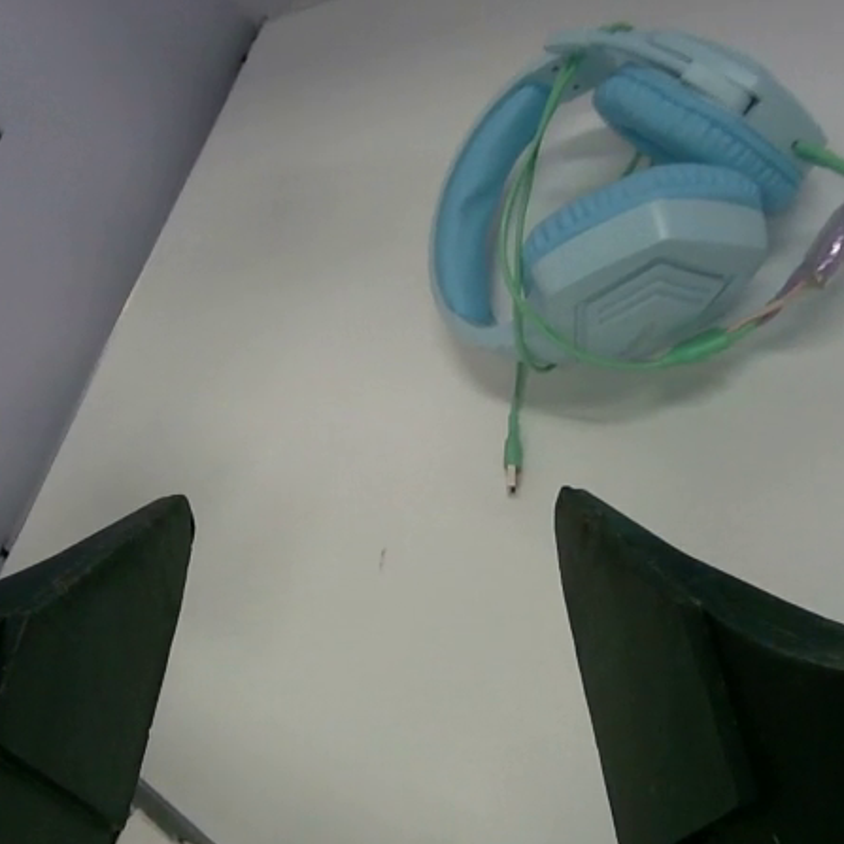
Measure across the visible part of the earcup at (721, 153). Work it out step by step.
Real size ≈ 10.3 cm
Endpoints: (603, 83), (794, 197)
Size in the image = √((794 - 603)² + (197 - 83)²) = 222 px
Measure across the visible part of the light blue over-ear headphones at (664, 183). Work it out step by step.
Real size ≈ 17.1 cm
Endpoints: (499, 350), (771, 77)
Size in the image = √((771 - 499)² + (350 - 77)²) = 385 px
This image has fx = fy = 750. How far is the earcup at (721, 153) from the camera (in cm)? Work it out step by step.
Depth = focal length · real size / size in the image = 750 · 10.3 / 222 = 34.8 cm
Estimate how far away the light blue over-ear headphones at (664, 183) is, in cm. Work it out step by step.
Depth = focal length · real size / size in the image = 750 · 17.1 / 385 = 33.3 cm
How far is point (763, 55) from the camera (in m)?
0.417
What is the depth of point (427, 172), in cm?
55.2
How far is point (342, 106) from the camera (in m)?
0.660
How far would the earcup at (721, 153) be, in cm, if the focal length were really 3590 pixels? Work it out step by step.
Depth = focal length · real size / size in the image = 3590 · 10.3 / 222 = 166.6 cm
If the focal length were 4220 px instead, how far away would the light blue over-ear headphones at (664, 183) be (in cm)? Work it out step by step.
Depth = focal length · real size / size in the image = 4220 · 17.1 / 385 = 187.4 cm
